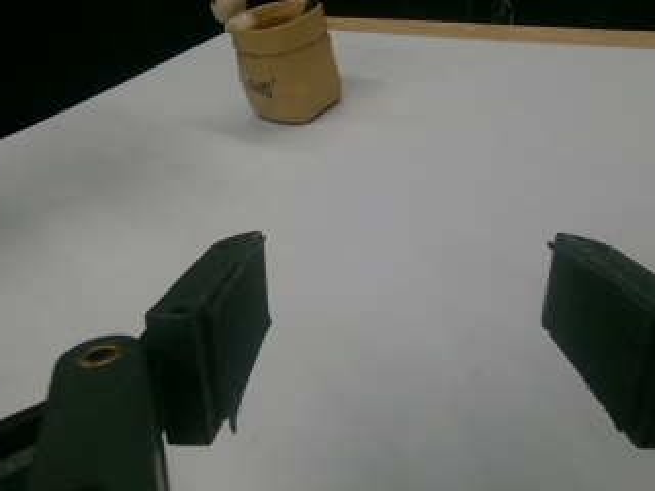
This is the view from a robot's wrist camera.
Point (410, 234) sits 0.24 m from the camera.
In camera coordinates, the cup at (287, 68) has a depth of 0.34 m.
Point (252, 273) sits 0.10 m from the camera.
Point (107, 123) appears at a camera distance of 0.46 m.
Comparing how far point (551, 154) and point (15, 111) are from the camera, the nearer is point (551, 154).
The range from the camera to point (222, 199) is 0.31 m.
